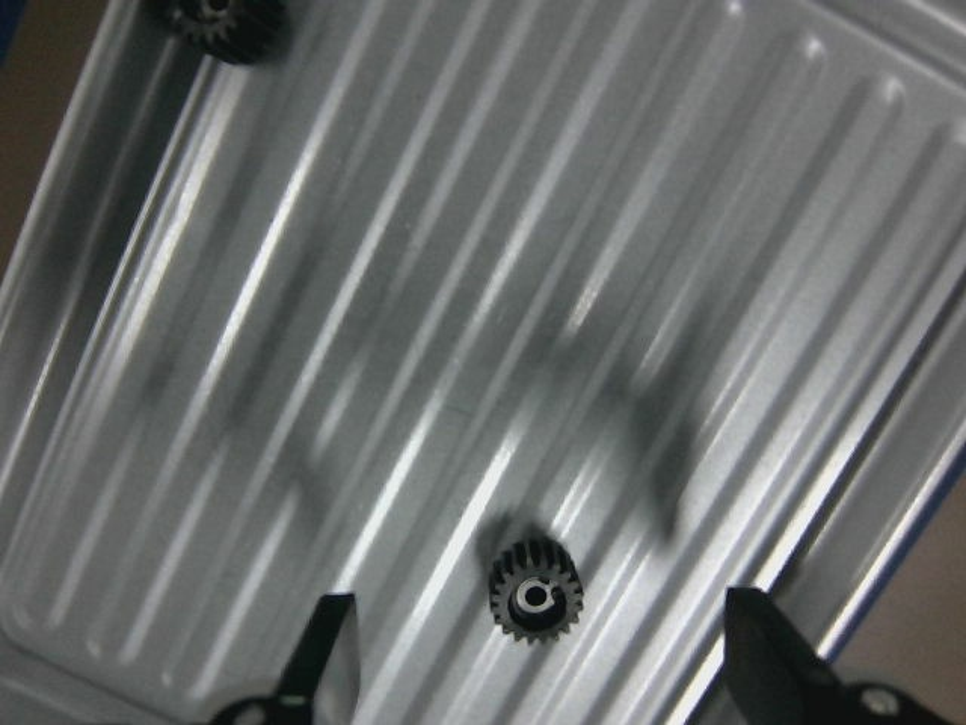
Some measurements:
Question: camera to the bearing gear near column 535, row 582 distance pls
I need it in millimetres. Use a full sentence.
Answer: From the viewpoint of this photo, the bearing gear near column 535, row 582 is 162mm away.

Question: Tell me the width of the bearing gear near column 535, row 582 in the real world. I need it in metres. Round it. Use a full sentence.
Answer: The real width of the bearing gear near column 535, row 582 is roughly 0.02m.

